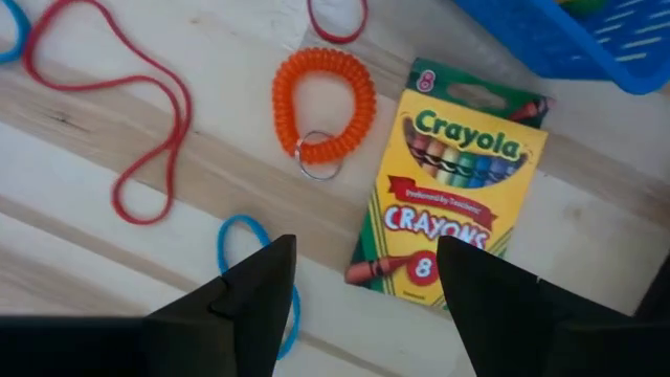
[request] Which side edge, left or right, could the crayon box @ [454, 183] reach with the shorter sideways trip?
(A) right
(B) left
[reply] A
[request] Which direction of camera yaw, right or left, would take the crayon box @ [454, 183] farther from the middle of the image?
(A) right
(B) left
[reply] B
